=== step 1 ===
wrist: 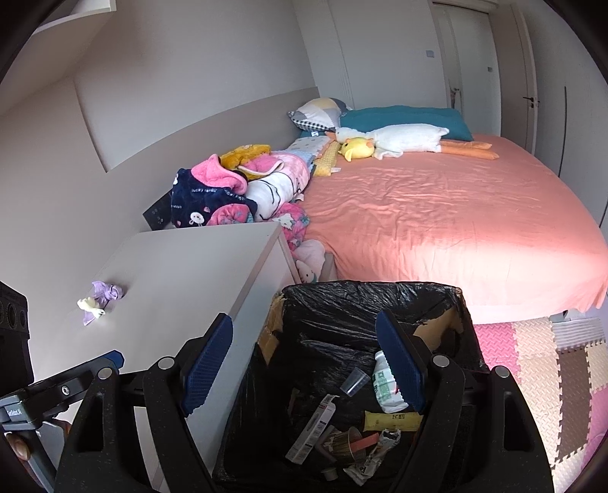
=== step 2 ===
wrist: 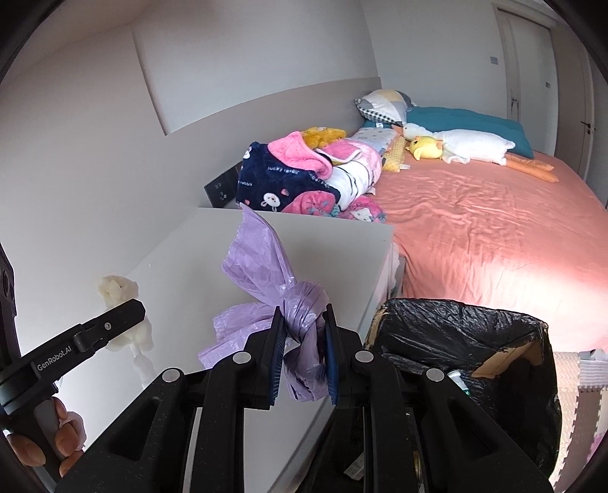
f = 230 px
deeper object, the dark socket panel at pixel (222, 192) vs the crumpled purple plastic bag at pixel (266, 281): the dark socket panel
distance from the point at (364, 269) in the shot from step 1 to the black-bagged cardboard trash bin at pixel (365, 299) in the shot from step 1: 420 mm
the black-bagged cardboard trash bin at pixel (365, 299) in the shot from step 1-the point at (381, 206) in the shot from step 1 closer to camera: the black-bagged cardboard trash bin at pixel (365, 299) in the shot from step 1
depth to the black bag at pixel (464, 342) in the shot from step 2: 316 mm
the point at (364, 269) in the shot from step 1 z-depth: 785 mm
